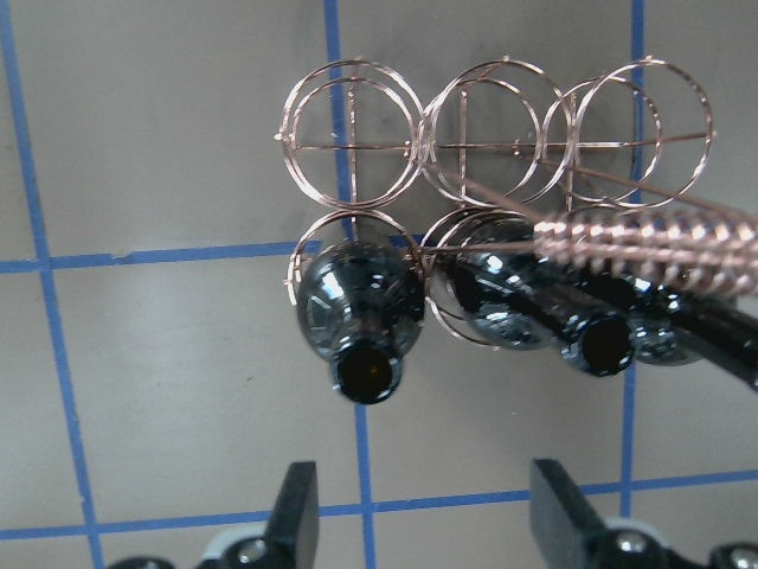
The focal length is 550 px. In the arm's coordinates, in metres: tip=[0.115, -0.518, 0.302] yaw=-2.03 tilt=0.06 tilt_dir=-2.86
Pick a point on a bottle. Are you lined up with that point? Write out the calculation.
Bottle: pixel (359, 293)
Where the gripper would land: (383, 306)
Gap right in the image: about -0.019 m
Gap up in the image: about 0.038 m
Image right, in the arm's axes = (cos(yaw), sin(yaw)) = (cos(-2.03), sin(-2.03)) = (-0.443, -0.896)
Image up, in the arm's axes = (-sin(yaw), cos(yaw)) = (0.896, -0.443)
Move = gap right * image right + gap up * image up = -0.019 * (-0.443, -0.896) + 0.038 * (0.896, -0.443) = (0.042, 0.000) m
New position = tip + move = (0.115, -0.518) + (0.042, 0.000) = (0.157, -0.518) m
Length of the move = sqrt(0.042^2 + 0.000^2) = 0.042 m
Lined up (within 0.02 m)? 0.042 >= 0.02, so no
